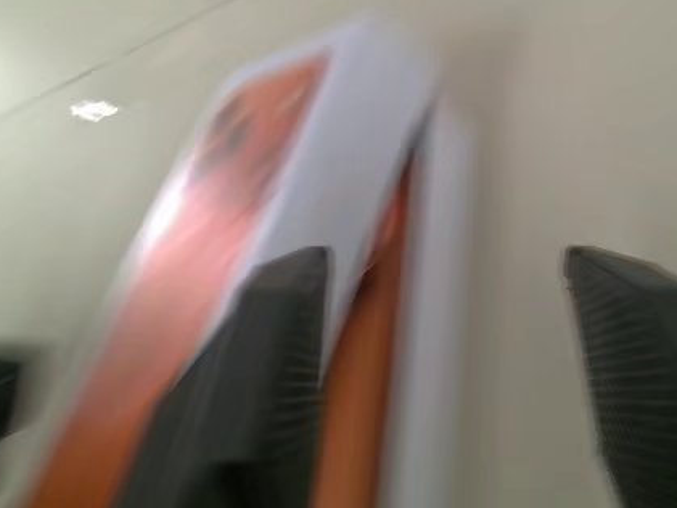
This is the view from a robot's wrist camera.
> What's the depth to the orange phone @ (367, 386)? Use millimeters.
141 millimeters.
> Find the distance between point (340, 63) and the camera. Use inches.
6.3 inches.
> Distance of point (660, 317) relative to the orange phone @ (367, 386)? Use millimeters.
81 millimeters.
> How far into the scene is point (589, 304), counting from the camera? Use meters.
0.091 meters.
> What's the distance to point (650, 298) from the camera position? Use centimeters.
7.2 centimeters.
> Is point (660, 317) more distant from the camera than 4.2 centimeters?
Yes.
